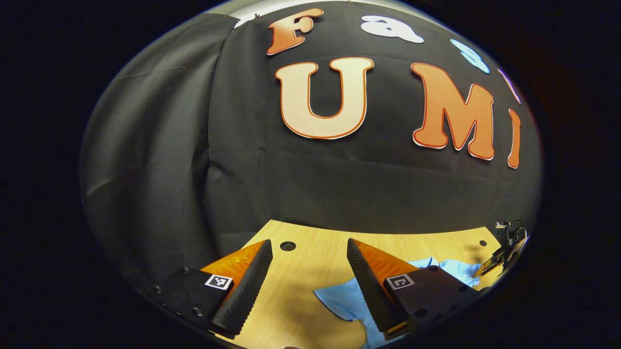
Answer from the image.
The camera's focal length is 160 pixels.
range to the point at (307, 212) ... 61.0cm
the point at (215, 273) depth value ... 7.5cm
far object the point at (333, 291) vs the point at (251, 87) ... the point at (251, 87)
